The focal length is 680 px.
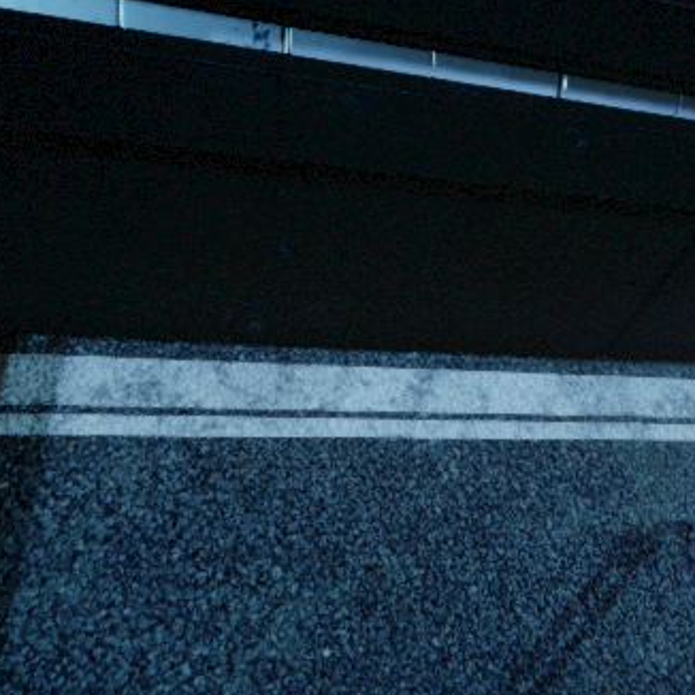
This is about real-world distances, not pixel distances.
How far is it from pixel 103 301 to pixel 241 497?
1.83 m

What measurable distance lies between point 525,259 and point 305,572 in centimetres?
291

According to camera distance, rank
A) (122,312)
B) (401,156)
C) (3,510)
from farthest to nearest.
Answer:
(122,312), (3,510), (401,156)

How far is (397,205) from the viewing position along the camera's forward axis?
15.6ft

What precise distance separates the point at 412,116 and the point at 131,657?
3887 millimetres

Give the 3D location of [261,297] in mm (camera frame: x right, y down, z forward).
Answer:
(-634, -387, 5592)

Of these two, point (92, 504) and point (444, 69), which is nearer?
point (444, 69)

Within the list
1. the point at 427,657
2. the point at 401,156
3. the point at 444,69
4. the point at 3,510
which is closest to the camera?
the point at 444,69

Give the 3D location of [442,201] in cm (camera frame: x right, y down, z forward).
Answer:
(68, -101, 470)

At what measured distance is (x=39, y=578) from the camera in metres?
4.98

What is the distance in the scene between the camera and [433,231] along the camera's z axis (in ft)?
16.3

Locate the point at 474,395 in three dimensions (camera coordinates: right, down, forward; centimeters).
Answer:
(119, 45, 616)

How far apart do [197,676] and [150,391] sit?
2.23 m

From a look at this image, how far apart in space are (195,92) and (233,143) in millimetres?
358

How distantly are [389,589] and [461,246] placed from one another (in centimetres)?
265

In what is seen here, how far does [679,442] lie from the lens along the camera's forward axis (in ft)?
20.1

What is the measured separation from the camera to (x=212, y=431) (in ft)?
18.7

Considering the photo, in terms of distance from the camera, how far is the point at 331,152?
4.09 m

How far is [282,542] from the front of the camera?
526 centimetres

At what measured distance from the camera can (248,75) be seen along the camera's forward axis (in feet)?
12.1

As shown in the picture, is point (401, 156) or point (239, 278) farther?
point (239, 278)

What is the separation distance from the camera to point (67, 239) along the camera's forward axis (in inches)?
198
